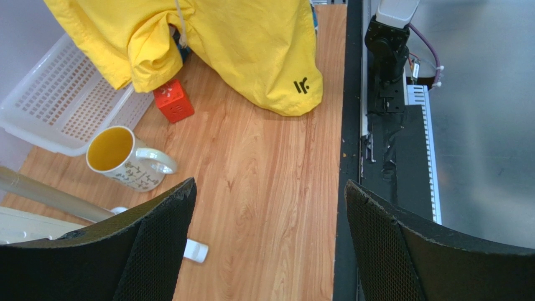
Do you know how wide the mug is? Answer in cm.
I'd put it at 7.7cm.
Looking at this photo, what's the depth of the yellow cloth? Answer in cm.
It's about 46.5cm away.
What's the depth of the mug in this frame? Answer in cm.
It's 45.8cm away.
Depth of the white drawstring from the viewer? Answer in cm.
54.1cm or so.
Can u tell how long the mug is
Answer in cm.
Looks like 13.9cm.
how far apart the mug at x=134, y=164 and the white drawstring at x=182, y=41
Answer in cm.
They're about 26.3cm apart.
